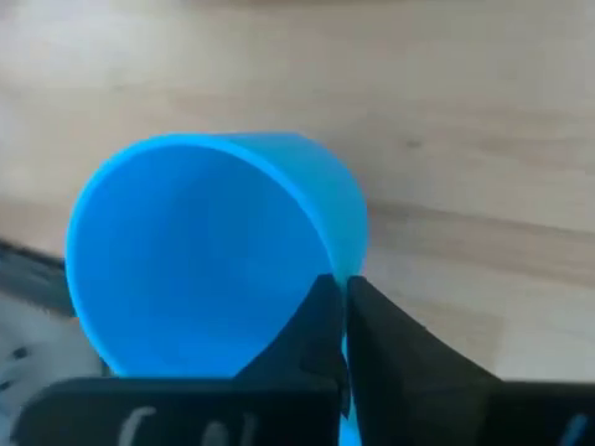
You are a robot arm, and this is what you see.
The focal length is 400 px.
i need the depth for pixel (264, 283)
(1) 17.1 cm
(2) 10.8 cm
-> 1
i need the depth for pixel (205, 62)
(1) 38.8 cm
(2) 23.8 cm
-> 2
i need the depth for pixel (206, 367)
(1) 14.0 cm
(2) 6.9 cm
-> 1
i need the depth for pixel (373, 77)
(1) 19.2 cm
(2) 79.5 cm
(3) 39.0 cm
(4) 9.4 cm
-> 1
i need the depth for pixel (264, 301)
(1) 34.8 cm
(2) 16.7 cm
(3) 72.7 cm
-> 2
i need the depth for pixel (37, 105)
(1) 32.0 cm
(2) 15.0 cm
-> 1
